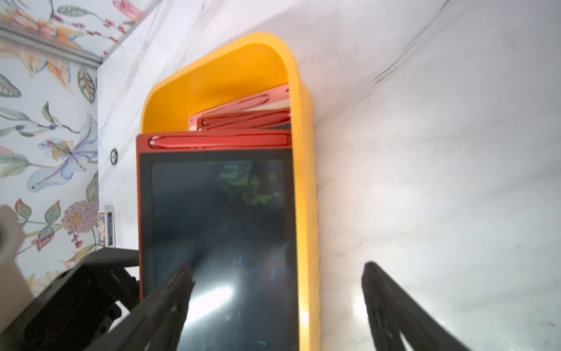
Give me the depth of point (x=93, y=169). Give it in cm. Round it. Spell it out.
sixty-two centimetres
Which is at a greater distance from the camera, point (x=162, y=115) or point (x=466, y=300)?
point (x=162, y=115)
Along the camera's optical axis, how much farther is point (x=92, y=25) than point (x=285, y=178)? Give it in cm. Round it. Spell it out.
thirty-five centimetres
